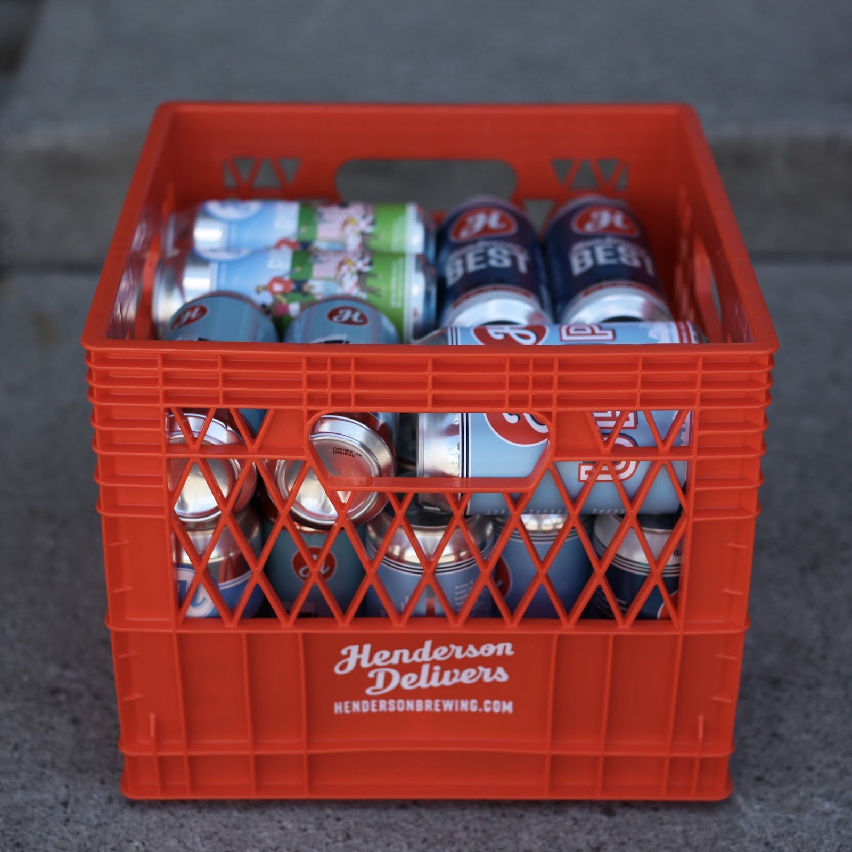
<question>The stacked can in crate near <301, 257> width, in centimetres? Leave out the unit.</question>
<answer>7.5</answer>
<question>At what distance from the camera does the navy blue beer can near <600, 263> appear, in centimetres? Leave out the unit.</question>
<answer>103.5</answer>
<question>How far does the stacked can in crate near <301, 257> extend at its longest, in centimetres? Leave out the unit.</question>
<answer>15.8</answer>
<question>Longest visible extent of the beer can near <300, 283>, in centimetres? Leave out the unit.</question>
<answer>16.3</answer>
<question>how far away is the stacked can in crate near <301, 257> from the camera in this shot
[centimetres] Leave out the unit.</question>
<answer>103.4</answer>
